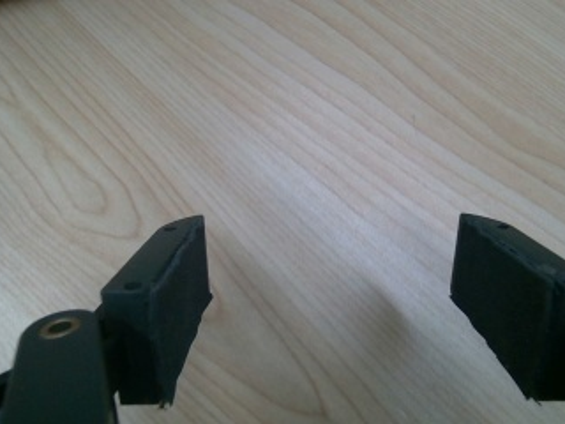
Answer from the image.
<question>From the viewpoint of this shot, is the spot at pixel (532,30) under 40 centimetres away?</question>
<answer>Yes</answer>
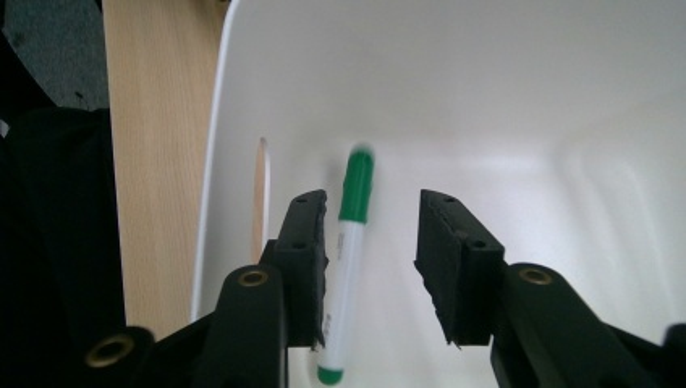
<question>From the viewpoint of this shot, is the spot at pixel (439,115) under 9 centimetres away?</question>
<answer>No</answer>
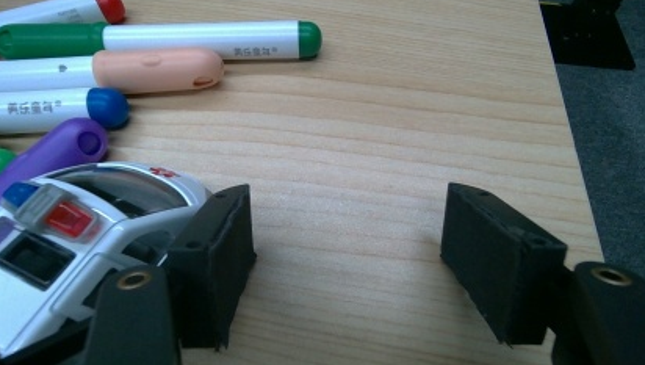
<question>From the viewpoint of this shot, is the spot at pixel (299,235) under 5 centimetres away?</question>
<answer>No</answer>
